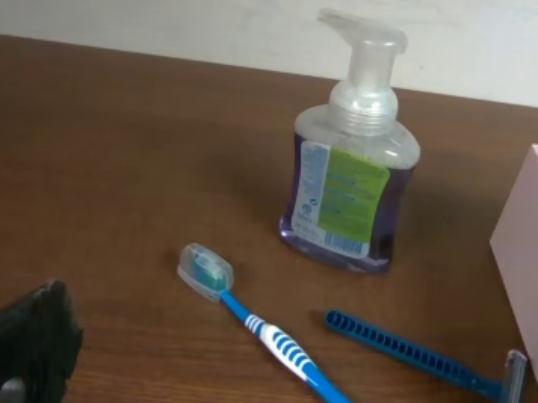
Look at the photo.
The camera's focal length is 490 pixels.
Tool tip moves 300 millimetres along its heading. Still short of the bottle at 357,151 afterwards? no
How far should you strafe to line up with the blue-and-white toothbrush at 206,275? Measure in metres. From here, 0.068 metres left.
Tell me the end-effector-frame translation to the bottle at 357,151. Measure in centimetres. The gripper should go 2.4 centimetres right, 6.6 centimetres down and 18.6 centimetres forward.
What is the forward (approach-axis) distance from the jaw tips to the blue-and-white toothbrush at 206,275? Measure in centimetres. Still 15.9 centimetres.
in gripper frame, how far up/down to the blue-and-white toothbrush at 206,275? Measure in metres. It's 0.138 metres down.
